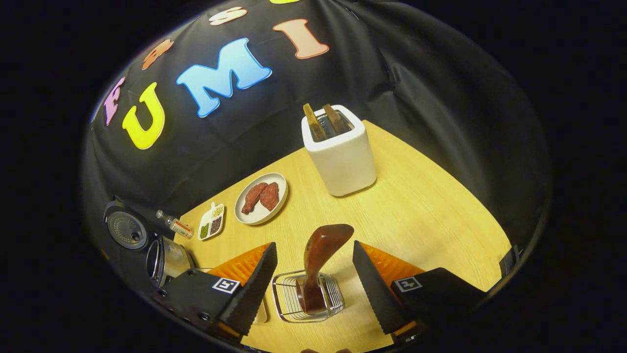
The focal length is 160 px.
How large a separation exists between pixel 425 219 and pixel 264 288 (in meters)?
0.28

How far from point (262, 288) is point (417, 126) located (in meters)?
0.82

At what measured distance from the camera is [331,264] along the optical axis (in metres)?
0.25

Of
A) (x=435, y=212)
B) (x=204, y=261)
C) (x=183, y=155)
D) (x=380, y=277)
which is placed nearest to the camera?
(x=380, y=277)

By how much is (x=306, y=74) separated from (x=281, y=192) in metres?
0.55

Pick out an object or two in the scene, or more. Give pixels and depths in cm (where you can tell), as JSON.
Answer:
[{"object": "wire chopstick holder", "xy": [307, 296]}, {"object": "pale wooden tabletop", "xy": [421, 205], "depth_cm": 25.1}, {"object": "dark brown wooden spoon", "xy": [320, 260], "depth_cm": 11.3}]

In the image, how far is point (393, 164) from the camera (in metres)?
0.36

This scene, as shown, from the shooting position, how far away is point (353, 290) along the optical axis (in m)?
0.19

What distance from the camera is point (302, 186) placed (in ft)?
1.46

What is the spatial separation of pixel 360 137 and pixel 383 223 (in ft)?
0.60

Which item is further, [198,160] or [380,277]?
[198,160]

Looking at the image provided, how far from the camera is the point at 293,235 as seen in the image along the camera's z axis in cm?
33.6

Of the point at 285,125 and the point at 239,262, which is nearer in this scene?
the point at 239,262

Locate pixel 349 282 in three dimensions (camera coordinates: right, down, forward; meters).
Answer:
(0.061, 0.197, 0.208)

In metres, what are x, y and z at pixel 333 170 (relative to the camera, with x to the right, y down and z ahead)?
(0.039, -0.020, 0.294)

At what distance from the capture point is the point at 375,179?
32.8 centimetres

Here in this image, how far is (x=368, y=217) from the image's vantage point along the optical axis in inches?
11.39

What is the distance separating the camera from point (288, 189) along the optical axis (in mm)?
461
